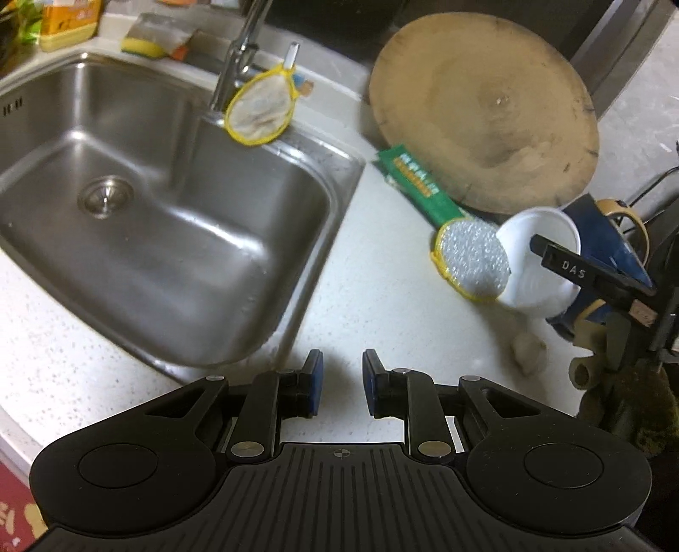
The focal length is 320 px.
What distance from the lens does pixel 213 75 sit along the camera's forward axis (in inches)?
16.75

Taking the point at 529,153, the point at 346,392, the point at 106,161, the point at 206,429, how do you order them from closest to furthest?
the point at 206,429
the point at 346,392
the point at 529,153
the point at 106,161

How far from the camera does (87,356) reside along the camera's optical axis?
144mm

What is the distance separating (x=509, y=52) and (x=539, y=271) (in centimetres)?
33.9

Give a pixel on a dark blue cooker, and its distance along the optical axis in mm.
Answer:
[611,238], 322 mm

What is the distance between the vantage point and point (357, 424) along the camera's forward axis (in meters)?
0.206

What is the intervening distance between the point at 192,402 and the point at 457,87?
1.635ft

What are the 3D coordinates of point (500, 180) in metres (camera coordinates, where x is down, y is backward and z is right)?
(-0.155, -0.437, 0.252)

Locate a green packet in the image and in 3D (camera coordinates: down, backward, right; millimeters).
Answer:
[420,187], at (-127, -415, 110)

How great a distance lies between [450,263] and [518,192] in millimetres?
212

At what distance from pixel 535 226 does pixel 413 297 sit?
0.694ft

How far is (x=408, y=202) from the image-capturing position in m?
0.430

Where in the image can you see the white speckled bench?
[374,297]

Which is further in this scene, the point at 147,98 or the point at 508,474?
the point at 147,98

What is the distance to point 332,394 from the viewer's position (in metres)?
0.212

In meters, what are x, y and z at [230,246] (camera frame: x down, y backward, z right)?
(-0.055, -0.494, -0.180)

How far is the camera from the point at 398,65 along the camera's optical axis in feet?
1.292

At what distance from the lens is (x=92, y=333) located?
0.154 metres

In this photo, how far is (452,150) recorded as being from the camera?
435 millimetres

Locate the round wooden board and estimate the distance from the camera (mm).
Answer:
(484, 111), 396 mm

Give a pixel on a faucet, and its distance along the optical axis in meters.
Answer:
(238, 55), 0.344 meters

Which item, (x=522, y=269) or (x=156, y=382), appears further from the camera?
(x=522, y=269)

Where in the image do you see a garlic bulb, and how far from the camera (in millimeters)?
(528, 357), 311 millimeters
